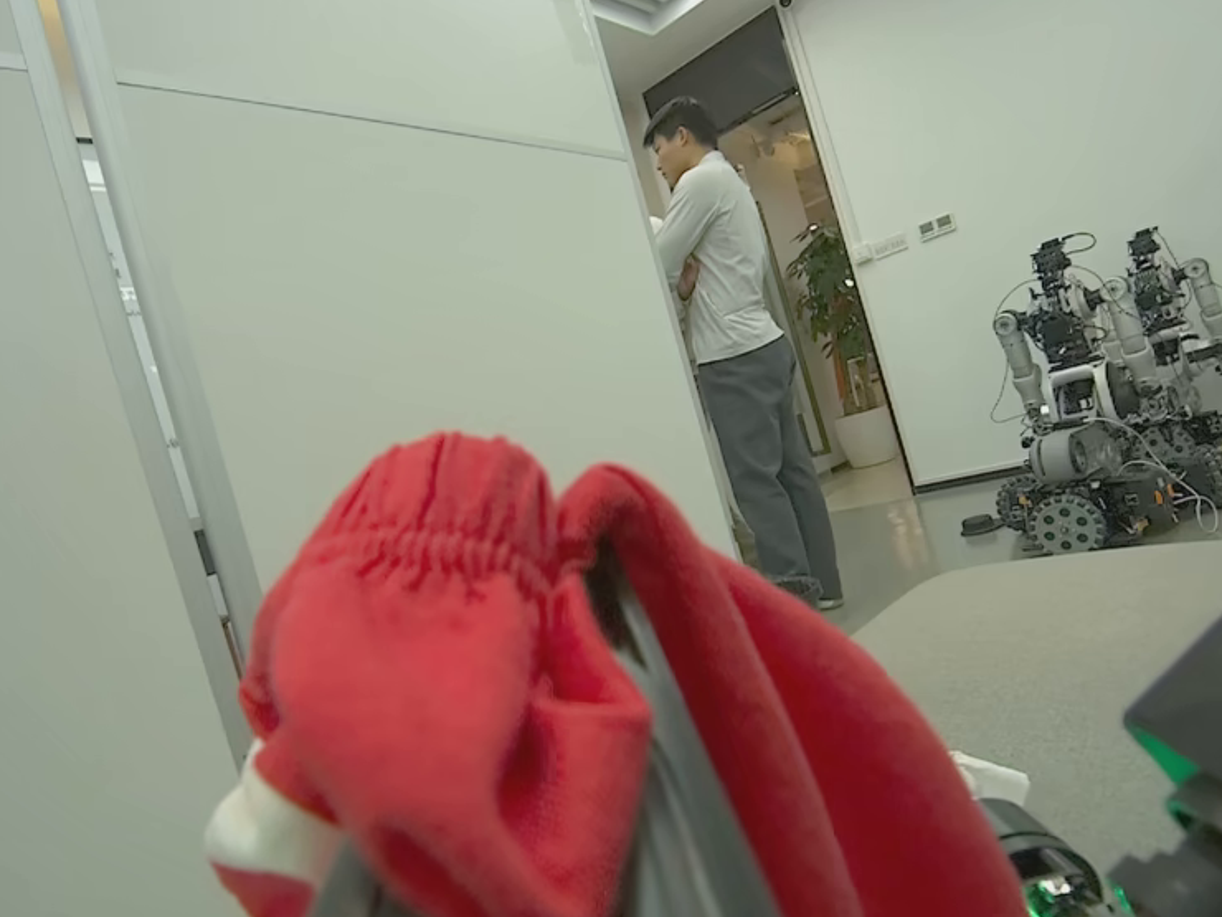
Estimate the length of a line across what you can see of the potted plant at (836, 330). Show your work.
Real size ≈ 134.9 cm
Edge pixels: (806, 230), (877, 462)
Size in the image = √((877 - 806)² + (462 - 230)²) = 243 px
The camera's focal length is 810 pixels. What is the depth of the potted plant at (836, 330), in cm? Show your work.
Distance from the camera = focal length × real size / size in the image = 810 × 134.9 / 243 = 449.7 cm
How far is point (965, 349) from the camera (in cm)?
353.0
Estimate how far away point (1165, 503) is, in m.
2.284
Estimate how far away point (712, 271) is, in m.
2.373
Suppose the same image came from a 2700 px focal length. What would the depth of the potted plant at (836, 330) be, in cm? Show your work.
Distance from the camera = focal length × real size / size in the image = 2700 × 134.9 / 243 = 1498.9 cm
